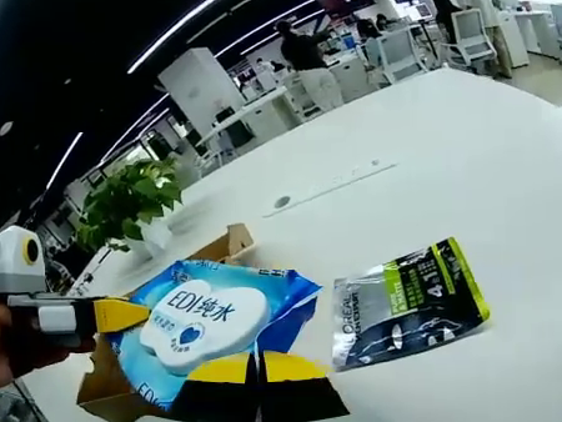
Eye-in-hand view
The spot at (400, 174) nearer to the lens than the spot at (331, 46)?
a: Yes b: No
a
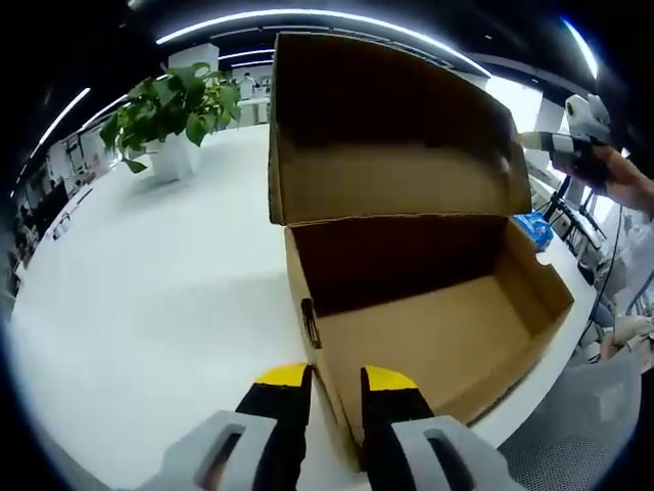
The spot at (418, 308) nearer to the lens than the spot at (246, 366)?
a: No b: Yes
a
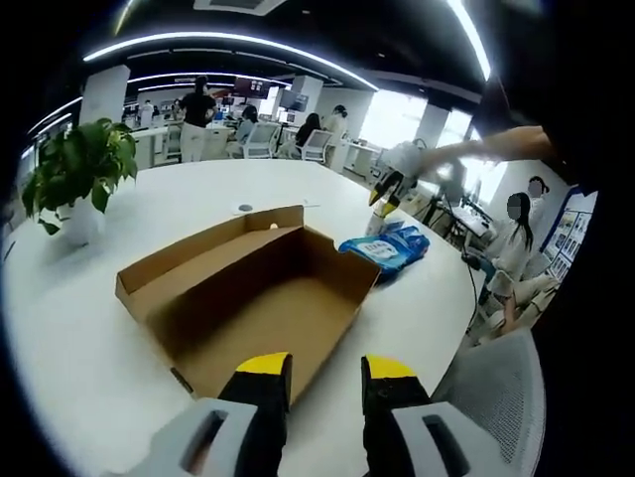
The spot at (427, 370) nearer to the lens than the spot at (418, 287)?
a: Yes b: No
a
